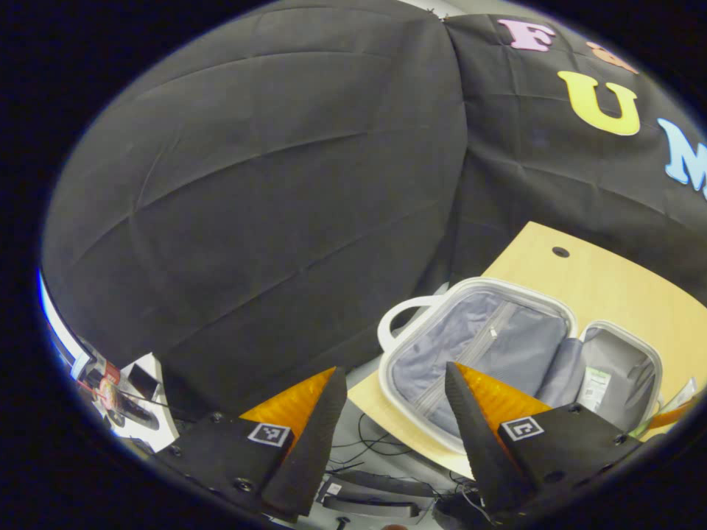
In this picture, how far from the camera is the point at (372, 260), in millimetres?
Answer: The point at (372, 260) appears at a camera distance of 938 mm.
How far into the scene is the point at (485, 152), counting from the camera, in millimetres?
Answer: Relative to the camera, the point at (485, 152) sits at a depth of 939 mm.
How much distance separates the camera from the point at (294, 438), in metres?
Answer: Seen from the camera, the point at (294, 438) lies at a depth of 0.066 m.
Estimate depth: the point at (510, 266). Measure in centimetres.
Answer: The point at (510, 266) has a depth from the camera of 52.1 cm.
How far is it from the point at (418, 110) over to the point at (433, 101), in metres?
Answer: Measured in 3D, the distance from the point at (418, 110) to the point at (433, 101) is 0.140 m.
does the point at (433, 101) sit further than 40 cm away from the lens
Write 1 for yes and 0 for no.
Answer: 1
